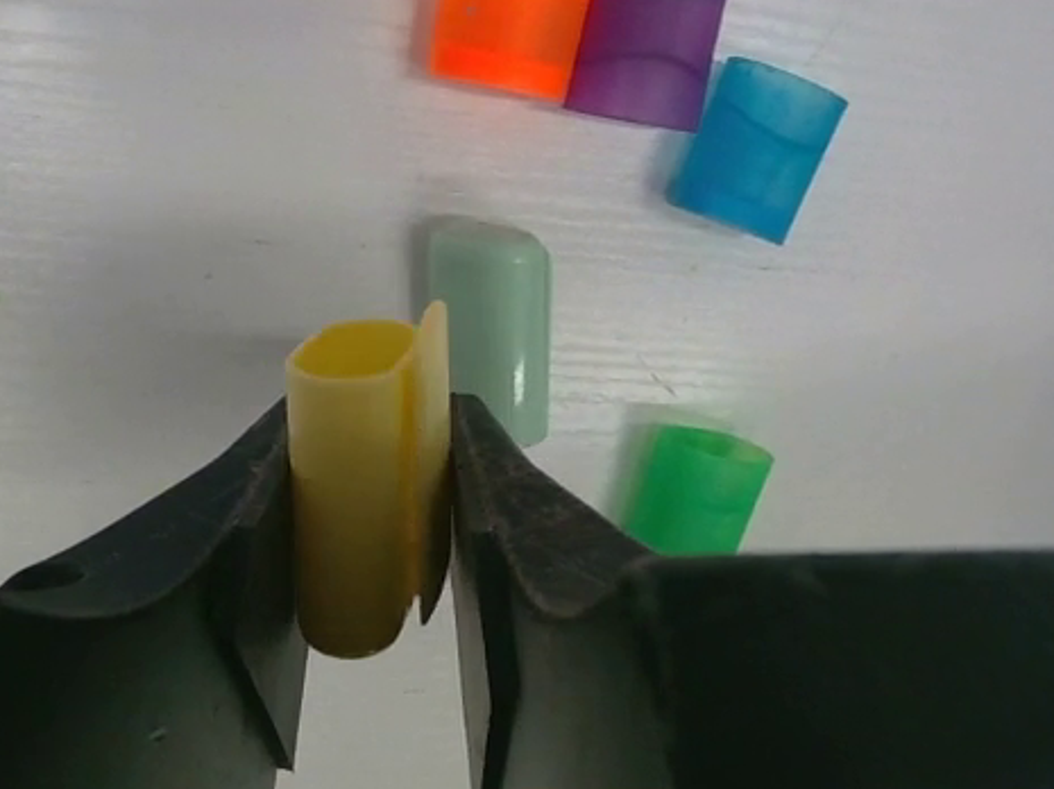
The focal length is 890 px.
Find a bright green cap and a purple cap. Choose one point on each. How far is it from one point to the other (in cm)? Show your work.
Bright green cap: pixel (701, 479), depth ≈ 18.5 cm
Purple cap: pixel (656, 7), depth ≈ 15.5 cm
Gap across the image ≈ 9.0 cm
Depth gap = 18.5 − 15.5 = 3.0 cm
Straight-line distance = √(gap across the image² + depth gap²) = √(9.0² + 3.0²) = 9.5 cm
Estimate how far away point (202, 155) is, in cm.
15.6
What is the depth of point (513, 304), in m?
0.16
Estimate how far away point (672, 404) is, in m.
0.19
